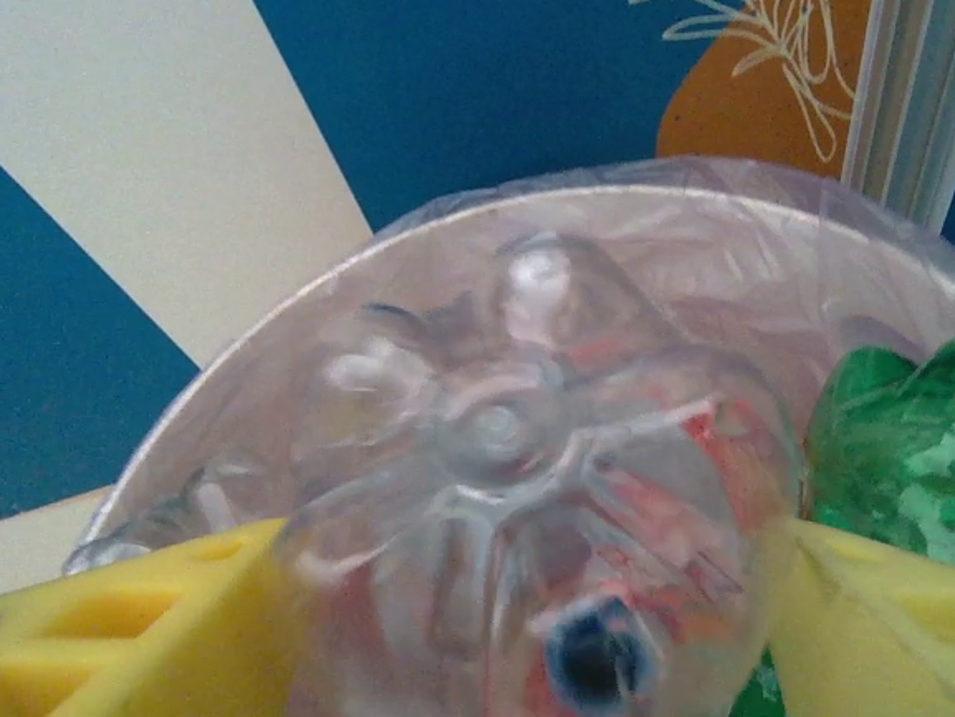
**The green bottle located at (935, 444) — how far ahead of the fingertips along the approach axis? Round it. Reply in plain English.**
Moving straight along its axis, the tool tip reaches the level of the green bottle located at (935, 444) after 1 inch.

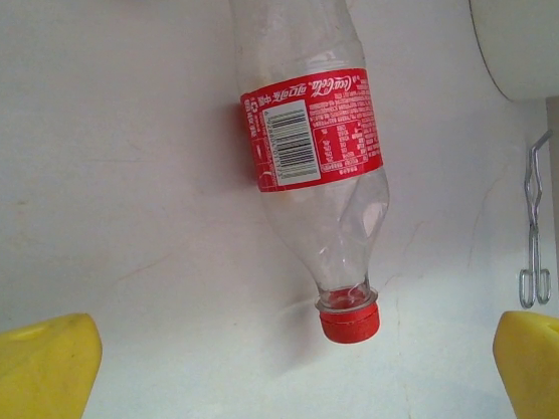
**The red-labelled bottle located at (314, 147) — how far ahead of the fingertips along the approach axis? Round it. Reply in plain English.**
Moving straight along its axis, the tool tip reaches the level of the red-labelled bottle located at (314, 147) after 4 inches.

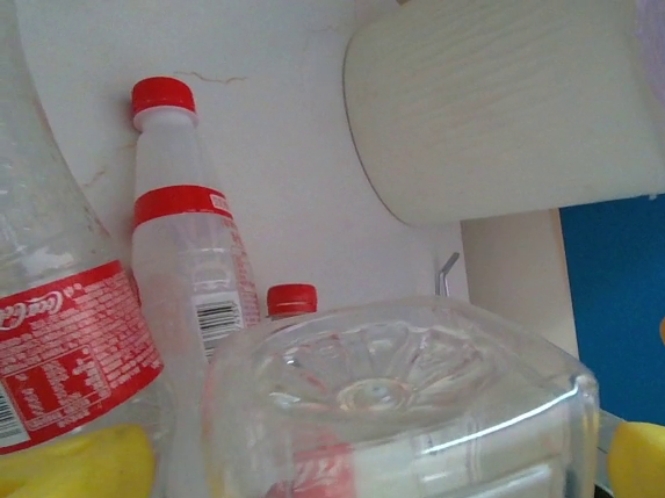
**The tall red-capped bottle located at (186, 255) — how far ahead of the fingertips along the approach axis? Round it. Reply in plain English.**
Moving straight along its axis, the tool tip reaches the level of the tall red-capped bottle located at (186, 255) after 5 inches.

